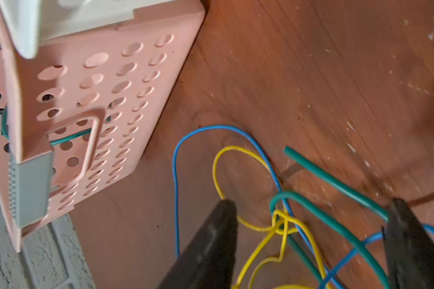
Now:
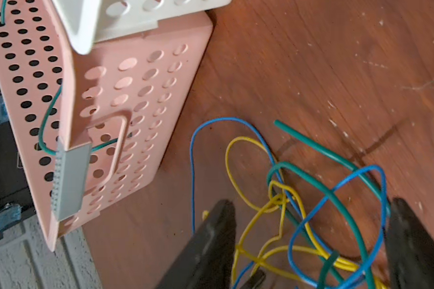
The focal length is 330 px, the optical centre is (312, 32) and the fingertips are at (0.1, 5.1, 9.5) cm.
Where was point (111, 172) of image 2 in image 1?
[84, 169]
